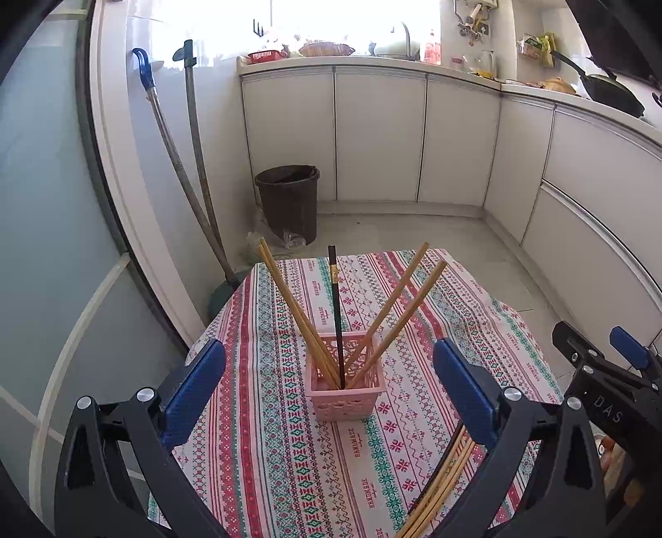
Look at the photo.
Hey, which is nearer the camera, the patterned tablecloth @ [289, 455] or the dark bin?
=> patterned tablecloth
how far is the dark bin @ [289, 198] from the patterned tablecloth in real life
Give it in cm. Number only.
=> 81.5
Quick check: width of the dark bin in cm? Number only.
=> 21.9
